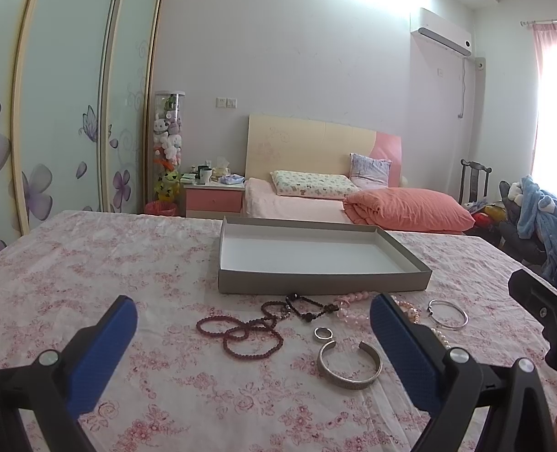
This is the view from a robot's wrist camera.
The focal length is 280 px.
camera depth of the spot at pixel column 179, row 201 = 85.9 inches
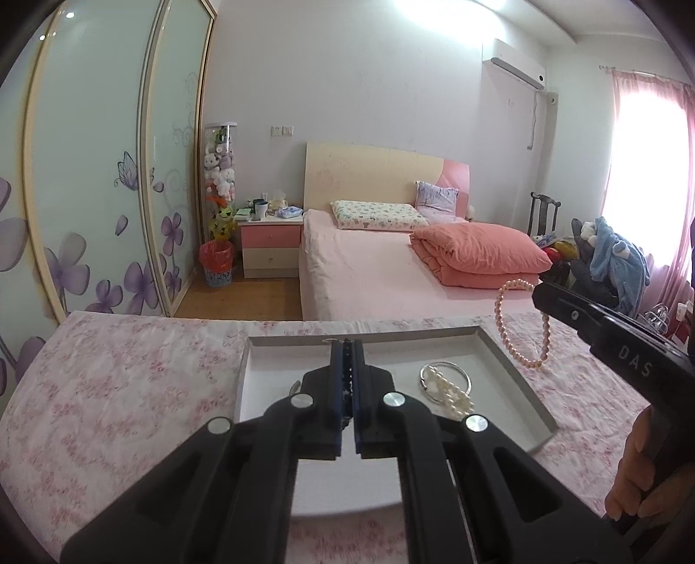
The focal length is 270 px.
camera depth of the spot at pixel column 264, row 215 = 72.1 inches
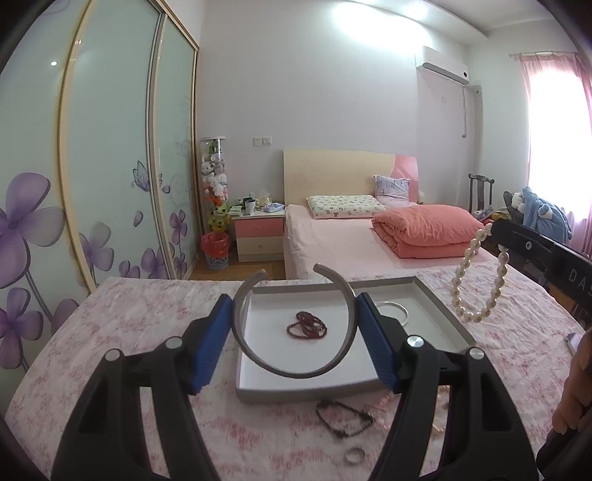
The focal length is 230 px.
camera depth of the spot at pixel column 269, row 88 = 72.7 inches
